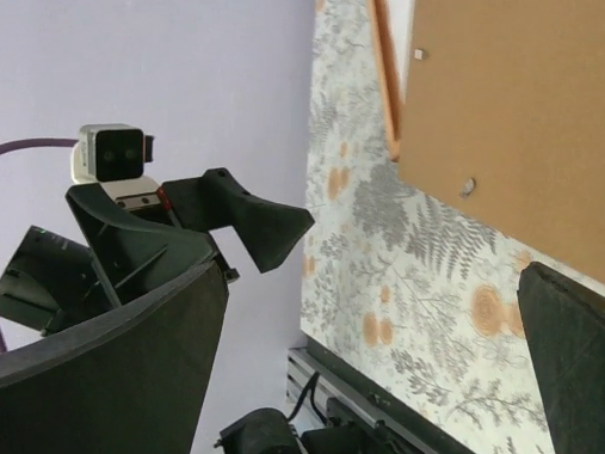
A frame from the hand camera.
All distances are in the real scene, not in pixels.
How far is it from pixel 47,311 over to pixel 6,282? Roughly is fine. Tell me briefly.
Roughly 4 cm.
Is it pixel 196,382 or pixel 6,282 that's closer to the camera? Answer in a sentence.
The nearer one is pixel 196,382.
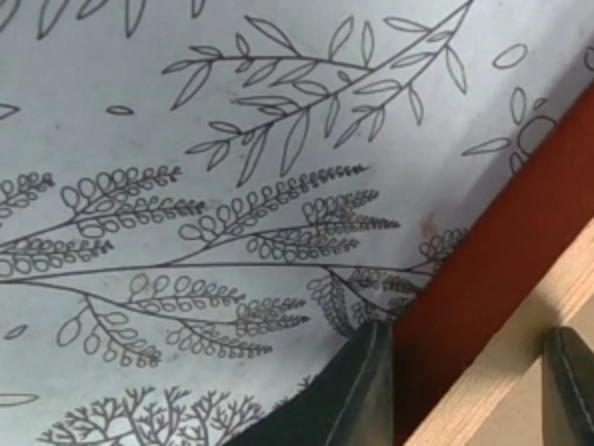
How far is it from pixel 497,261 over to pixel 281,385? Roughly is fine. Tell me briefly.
Roughly 4 cm.
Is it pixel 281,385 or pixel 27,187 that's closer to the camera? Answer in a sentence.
The nearer one is pixel 27,187.
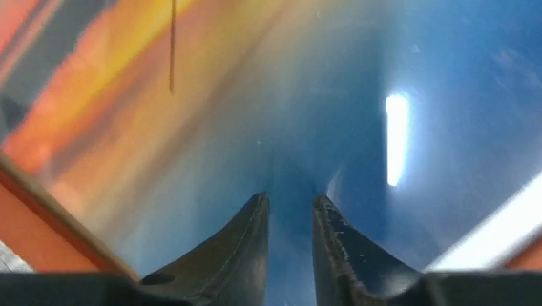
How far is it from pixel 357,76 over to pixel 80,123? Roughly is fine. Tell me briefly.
Roughly 11 cm.
